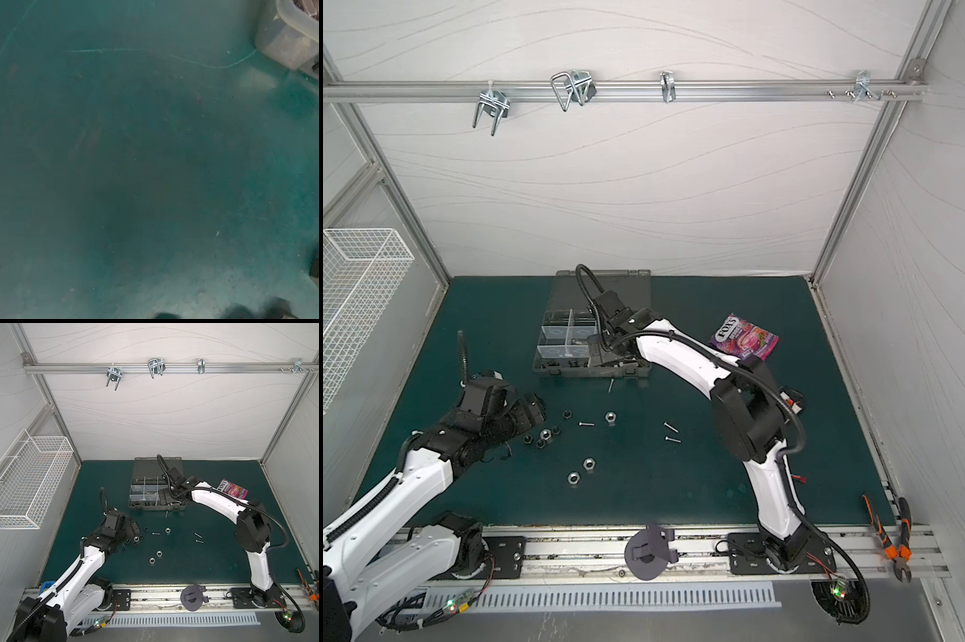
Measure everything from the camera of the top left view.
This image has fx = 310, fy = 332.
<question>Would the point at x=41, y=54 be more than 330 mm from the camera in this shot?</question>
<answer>no</answer>
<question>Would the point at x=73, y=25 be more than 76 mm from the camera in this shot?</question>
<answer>yes</answer>
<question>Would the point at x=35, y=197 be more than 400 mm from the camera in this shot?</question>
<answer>no</answer>
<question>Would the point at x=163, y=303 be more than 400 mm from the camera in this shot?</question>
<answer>no</answer>
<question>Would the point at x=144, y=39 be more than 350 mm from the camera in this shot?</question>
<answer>no</answer>
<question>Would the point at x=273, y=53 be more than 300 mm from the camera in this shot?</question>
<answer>no</answer>
